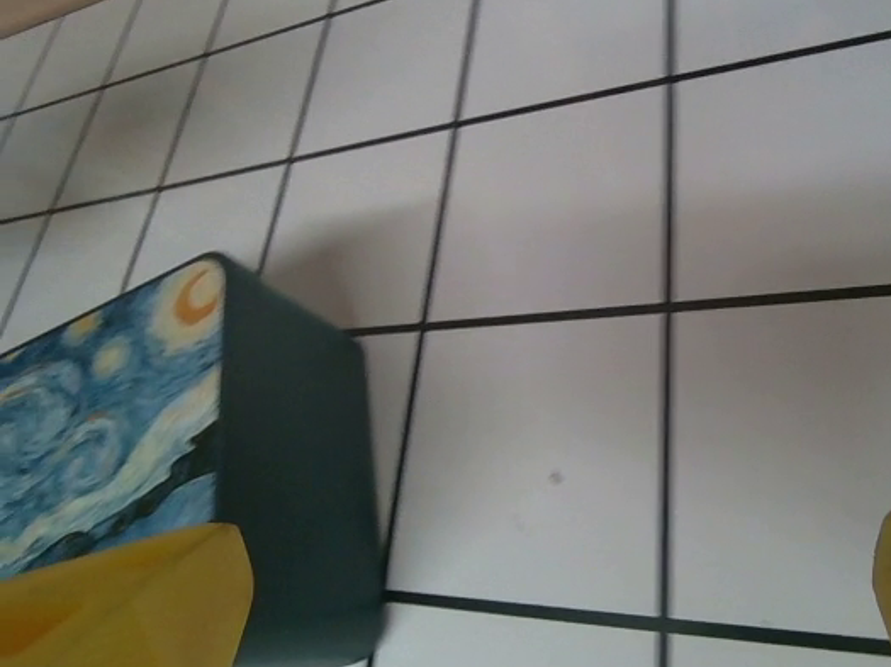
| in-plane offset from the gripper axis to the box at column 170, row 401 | Left: 11.5 centimeters, down: 4.3 centimeters. |
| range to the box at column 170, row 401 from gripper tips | 15.8 centimeters. |
